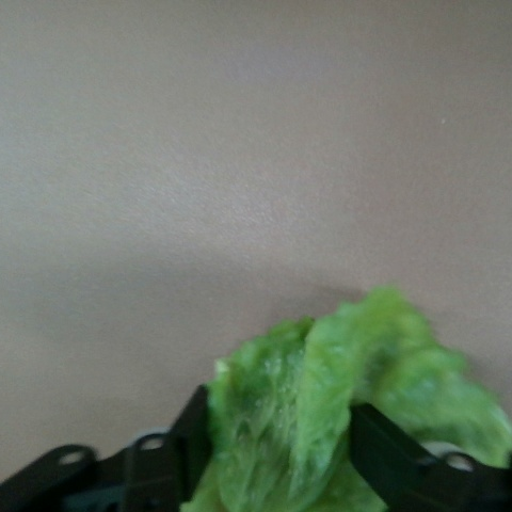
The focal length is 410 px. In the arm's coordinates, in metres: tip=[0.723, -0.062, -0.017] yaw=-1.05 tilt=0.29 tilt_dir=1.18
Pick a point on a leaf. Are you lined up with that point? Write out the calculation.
Leaf: pixel (337, 410)
Where the gripper would land: (291, 408)
Error right in the picture ≈ 0.024 m
Error up in the picture ≈ 0.009 m
Picture right, in the arm's axes = (cos(yaw), sin(yaw)) = (cos(-1.05), sin(-1.05)) = (0.498, -0.867)
Picture up, in the arm's axes = (-sin(yaw), cos(yaw)) = (0.867, 0.498)
Move = error right × picture right + error up × picture up = 0.024 × (0.498, -0.867) + 0.009 × (0.867, 0.498) = (0.020, -0.016) m
Target = tip + move = (0.723, -0.062) + (0.020, -0.016) = (0.743, -0.078) m
Length of the move = √(0.020² + (-0.016)²) = 0.026 m
Lined up (within 0.02 m)? 0.026 ≥ 0.02, so no
